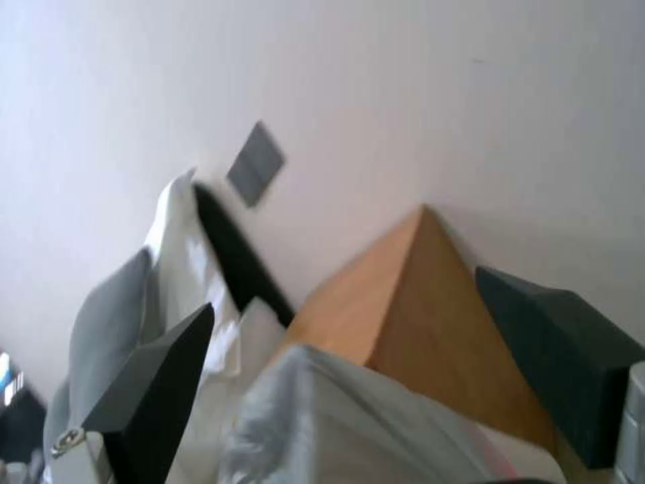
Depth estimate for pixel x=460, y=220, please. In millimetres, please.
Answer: 607 millimetres.
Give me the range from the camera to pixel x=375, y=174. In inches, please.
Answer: 25.8 inches.
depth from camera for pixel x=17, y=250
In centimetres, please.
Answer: 195.7 centimetres.
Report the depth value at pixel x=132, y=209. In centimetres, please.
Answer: 114.9 centimetres.
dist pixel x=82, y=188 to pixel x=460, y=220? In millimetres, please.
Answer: 1373 millimetres.
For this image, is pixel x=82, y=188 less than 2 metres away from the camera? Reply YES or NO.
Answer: YES.
